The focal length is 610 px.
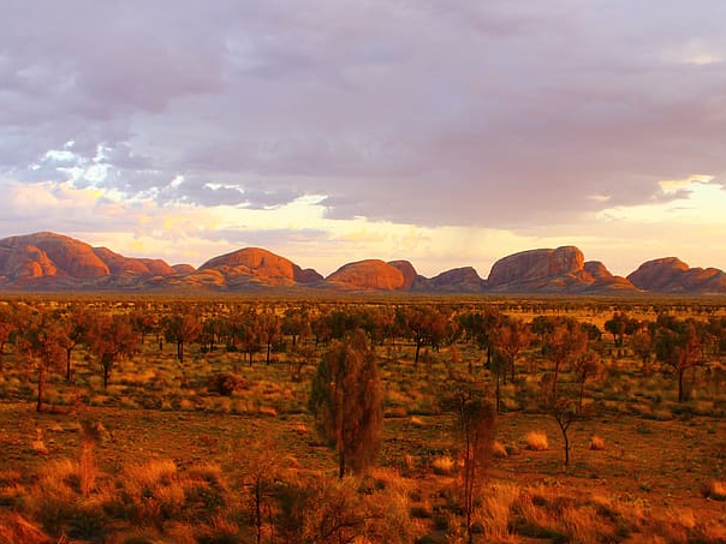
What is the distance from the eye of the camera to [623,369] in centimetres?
4530

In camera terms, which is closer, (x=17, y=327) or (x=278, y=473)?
(x=278, y=473)

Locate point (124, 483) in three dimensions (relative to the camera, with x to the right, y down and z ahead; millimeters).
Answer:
(-5814, 5184, 15152)

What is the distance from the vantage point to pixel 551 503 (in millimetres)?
14909

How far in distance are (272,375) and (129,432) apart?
17.2m

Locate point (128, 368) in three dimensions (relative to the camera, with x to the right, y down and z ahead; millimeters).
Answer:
(-15846, 6538, 41850)

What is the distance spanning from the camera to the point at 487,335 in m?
49.3

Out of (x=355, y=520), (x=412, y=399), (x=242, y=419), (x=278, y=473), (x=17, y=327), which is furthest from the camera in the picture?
(x=17, y=327)

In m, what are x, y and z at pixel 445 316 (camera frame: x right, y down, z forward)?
(8.12, 4.40, 59.47)

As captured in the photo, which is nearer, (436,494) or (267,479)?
(267,479)

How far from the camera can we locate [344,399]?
16353mm

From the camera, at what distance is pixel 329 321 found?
59242 mm

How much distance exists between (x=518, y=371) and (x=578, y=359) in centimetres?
1241

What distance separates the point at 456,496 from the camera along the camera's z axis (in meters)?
15.5

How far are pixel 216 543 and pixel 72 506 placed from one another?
3626mm

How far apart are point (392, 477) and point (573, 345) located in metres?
23.9

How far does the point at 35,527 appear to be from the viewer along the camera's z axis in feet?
38.2

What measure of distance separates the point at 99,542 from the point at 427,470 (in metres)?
10.8

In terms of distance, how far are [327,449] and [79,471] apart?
8805 millimetres

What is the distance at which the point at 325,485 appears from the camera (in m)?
11.0

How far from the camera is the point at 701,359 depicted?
48.9 m

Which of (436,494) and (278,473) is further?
(436,494)

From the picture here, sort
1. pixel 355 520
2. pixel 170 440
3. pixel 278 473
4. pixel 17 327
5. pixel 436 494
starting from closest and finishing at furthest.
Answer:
pixel 355 520 → pixel 278 473 → pixel 436 494 → pixel 170 440 → pixel 17 327
